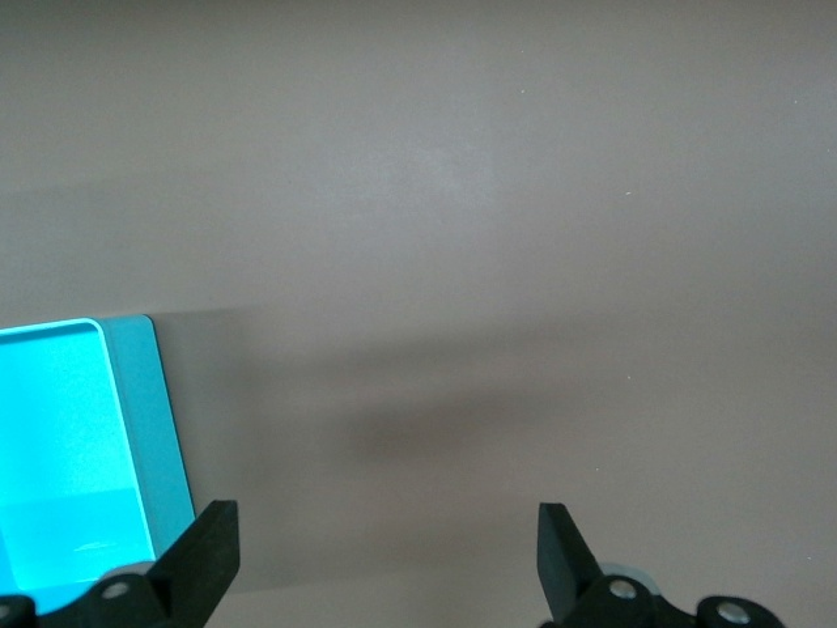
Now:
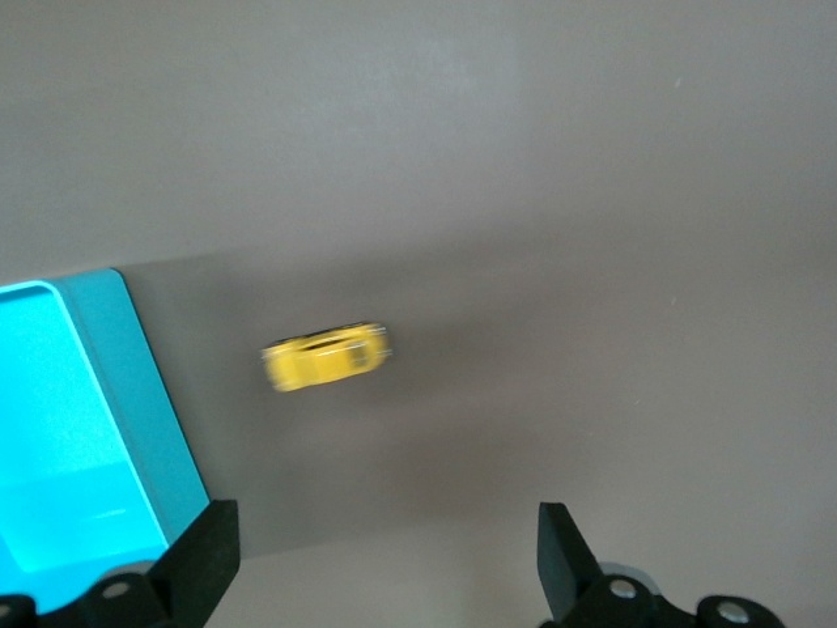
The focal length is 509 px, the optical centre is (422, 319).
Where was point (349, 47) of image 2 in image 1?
[359, 152]
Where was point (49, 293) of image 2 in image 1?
[93, 330]
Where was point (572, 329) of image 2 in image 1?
[538, 396]
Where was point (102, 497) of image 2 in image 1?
[105, 521]
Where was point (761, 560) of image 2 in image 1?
out of view
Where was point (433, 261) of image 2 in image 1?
[417, 328]
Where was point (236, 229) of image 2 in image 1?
[252, 290]
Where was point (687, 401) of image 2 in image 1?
[645, 471]
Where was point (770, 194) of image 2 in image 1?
[713, 289]
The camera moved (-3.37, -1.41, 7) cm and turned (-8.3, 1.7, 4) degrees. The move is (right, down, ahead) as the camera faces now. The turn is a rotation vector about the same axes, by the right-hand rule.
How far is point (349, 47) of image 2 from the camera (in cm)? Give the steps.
Match in image 1: (359, 152)
Lens distortion: small
Without the rotation = (359, 152) rotated by (8.3, -1.7, -4) degrees = (324, 70)
Disparity in x = 324 - 349 = -25 px
Pixels from centre = 324 - 422 = -98 px
Depth = (focal length * move right - pixels from centre * move ahead) / disparity = (509 * (-3.37) - (-98) * 7) / (-25) = (-1715.33 - (-686)) / (-25) = -1029.33 / (-25) = 41.2 cm
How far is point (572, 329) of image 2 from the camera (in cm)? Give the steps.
Match in image 1: (538, 396)
Lens distortion: small
Without the rotation = (538, 396) rotated by (8.3, -1.7, -4) degrees = (524, 314)
Disparity in x = 524 - 572 = -48 px
Pixels from centre = 524 - 422 = 102 px
Depth = (focal length * move right - pixels from centre * move ahead) / disparity = (509 * (-3.37) - 102 * 7) / (-48) = (-1715.33 - 714) / (-48) = -2429.33 / (-48) = 50.6 cm
